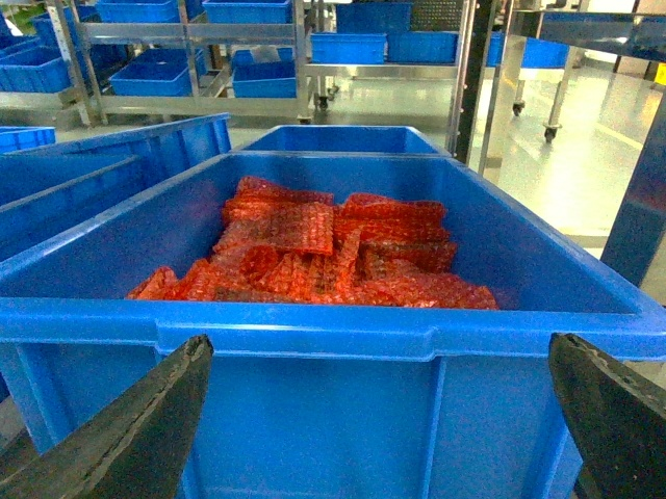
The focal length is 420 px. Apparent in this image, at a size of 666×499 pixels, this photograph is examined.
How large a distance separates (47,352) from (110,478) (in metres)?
0.19

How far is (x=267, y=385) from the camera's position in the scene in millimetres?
212

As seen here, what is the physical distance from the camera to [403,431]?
223mm

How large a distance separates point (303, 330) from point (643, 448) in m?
0.13

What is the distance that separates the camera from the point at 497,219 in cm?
39.9

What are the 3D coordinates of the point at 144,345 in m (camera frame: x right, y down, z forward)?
(-0.090, 0.040, 0.193)

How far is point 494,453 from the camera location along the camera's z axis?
229mm

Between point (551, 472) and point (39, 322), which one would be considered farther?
point (551, 472)

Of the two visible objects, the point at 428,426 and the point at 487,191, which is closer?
the point at 428,426

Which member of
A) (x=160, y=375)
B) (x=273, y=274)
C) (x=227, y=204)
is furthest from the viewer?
(x=227, y=204)

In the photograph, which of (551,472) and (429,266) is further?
(429,266)

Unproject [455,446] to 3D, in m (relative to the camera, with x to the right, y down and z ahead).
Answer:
(0.062, 0.102, 0.225)

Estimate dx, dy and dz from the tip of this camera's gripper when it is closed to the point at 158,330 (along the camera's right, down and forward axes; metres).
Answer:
(-0.089, 0.009, 0.085)

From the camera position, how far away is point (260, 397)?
0.710ft

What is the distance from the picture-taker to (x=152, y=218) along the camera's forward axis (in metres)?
0.39

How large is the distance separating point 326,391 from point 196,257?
1.083ft

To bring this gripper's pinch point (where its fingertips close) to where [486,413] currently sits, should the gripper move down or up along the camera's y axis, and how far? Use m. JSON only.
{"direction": "down", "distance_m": 0.057}

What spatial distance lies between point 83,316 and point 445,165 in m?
0.54

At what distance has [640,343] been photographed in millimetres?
187

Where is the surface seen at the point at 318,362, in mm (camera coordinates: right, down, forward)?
(-10, 51, 205)

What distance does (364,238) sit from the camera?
0.53 meters

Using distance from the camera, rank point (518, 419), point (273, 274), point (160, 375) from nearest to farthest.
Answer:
point (160, 375), point (518, 419), point (273, 274)

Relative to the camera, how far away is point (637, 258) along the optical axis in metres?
0.31

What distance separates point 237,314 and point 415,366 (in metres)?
0.09

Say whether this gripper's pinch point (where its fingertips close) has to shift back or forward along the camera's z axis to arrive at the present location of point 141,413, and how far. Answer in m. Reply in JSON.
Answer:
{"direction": "back", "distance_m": 0.029}

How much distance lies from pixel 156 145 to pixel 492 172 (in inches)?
27.05

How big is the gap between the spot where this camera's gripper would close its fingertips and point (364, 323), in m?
0.09
